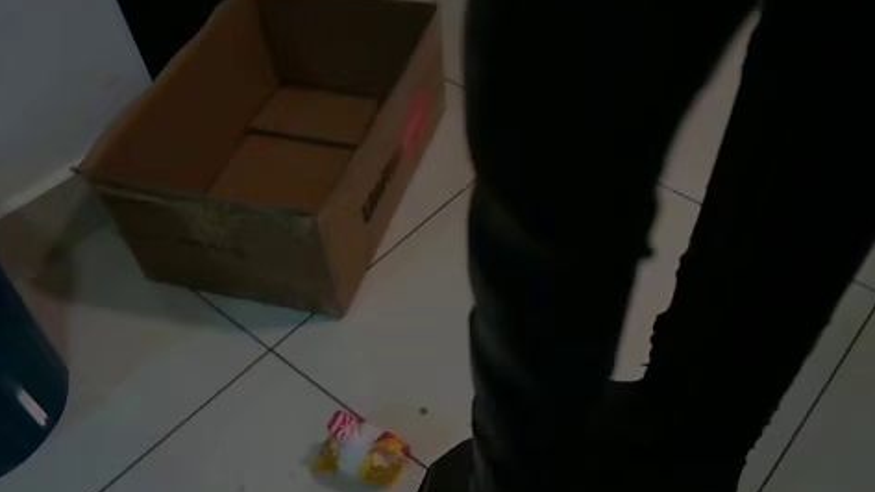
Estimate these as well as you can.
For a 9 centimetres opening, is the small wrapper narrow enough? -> Yes.
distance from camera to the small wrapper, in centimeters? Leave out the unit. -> 79.3
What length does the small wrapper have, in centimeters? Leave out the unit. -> 8.8
